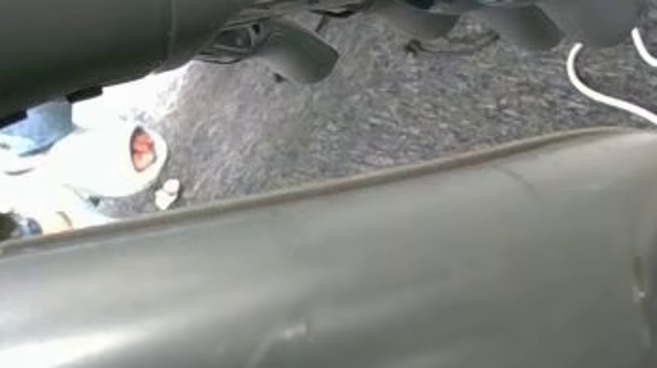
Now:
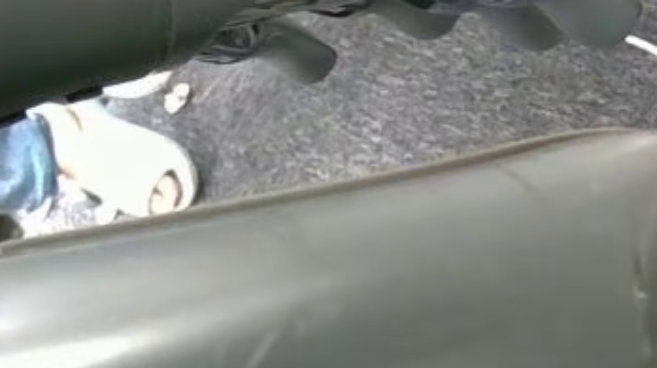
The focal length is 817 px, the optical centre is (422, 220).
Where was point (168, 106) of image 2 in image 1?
[160, 202]
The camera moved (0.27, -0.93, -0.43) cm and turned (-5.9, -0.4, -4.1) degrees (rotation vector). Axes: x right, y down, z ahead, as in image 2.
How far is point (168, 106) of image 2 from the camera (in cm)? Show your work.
In image 1: (160, 202)
Lens distortion: small
With the camera's turn undone = (160, 202) rotated by (5.9, 0.4, 4.1) degrees = (169, 99)
Parallax in y = 99 - 106 = -7 px, too small to triangulate
Depth ~ 120.9 cm
